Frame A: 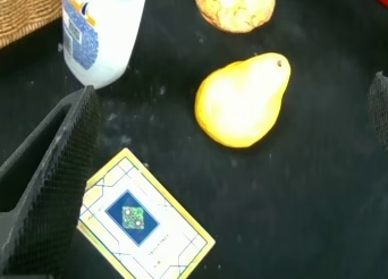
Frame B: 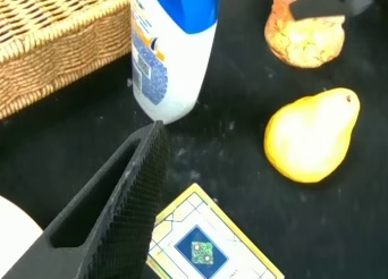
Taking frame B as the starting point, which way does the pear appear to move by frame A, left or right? left
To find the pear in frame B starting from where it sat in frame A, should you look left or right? right
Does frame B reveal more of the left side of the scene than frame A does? yes
